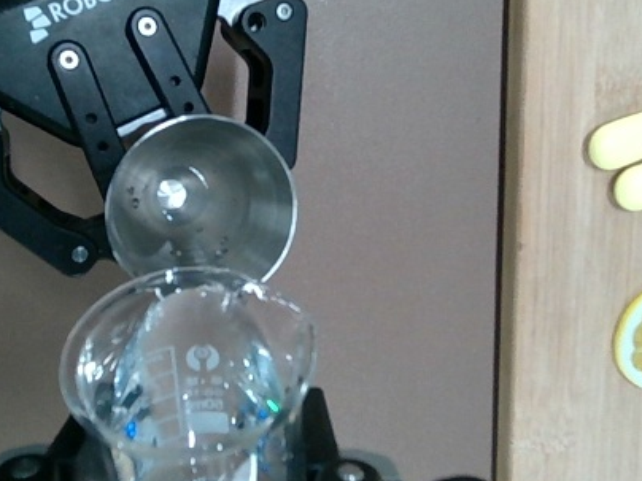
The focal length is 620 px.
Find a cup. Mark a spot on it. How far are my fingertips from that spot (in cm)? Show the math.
Where the fingertips would meet: pixel (208, 419), depth ≈ 16.4 cm
Cup: pixel (201, 202), depth ≈ 17.1 cm
Ahead = object depth − fingertip depth = 17.1 − 16.4 = 0.7 cm
Right of the fingertips ≈ -0.2 cm
Down from the fingertips ≈ -5.8 cm
Total distance = √(ahead² + right² + down²) = √(0.7² + (-0.2)² + (-5.8)²) = 5.8 cm
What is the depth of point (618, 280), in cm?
29.9
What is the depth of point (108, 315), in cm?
13.8
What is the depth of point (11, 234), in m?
0.18
